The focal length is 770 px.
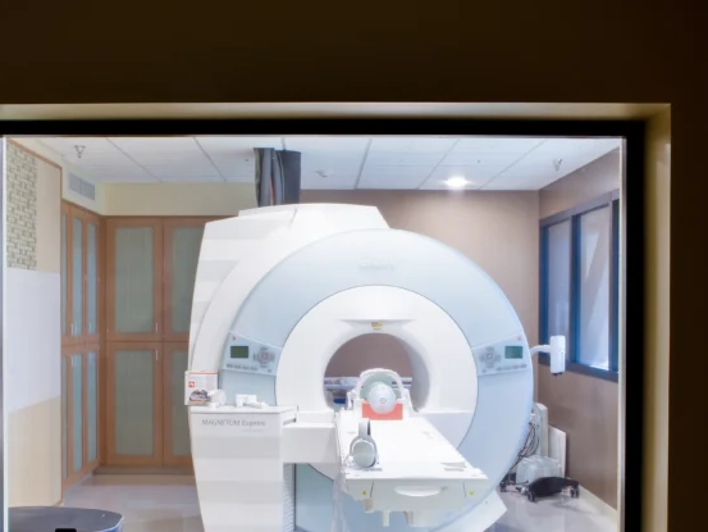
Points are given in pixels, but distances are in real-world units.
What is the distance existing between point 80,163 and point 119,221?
224 mm

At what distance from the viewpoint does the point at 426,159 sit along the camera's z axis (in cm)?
203

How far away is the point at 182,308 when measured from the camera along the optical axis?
7.43 feet

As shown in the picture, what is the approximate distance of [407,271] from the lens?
7.27ft

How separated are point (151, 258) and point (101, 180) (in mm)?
272

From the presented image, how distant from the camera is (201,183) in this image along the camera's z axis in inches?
83.3

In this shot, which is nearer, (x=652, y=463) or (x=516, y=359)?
(x=652, y=463)

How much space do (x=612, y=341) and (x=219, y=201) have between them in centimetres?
110

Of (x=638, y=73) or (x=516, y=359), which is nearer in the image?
(x=638, y=73)

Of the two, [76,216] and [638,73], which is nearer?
[638,73]

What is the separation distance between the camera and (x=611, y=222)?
1943mm

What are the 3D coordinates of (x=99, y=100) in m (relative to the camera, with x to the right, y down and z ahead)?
(-0.56, -0.36, 1.69)

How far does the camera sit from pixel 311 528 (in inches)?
85.1

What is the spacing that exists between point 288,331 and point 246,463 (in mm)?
399

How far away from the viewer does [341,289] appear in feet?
7.35

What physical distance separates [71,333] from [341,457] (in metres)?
0.84

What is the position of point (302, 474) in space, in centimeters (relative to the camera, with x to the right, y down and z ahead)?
(-15, 59, 217)

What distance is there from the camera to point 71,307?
2.17 meters

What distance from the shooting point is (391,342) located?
224 centimetres

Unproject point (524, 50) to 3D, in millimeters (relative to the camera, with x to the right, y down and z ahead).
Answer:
(368, -466, 1740)

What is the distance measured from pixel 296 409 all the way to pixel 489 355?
0.58 metres
